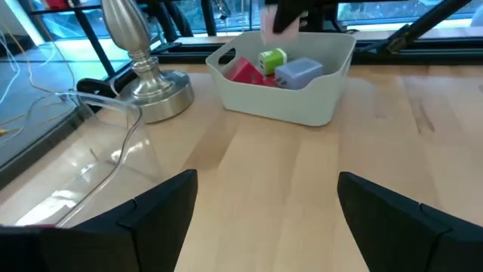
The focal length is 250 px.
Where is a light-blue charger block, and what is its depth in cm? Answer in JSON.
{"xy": [296, 74], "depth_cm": 34.2}
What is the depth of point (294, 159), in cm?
30.1
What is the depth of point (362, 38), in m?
0.53
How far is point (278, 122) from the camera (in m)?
0.36
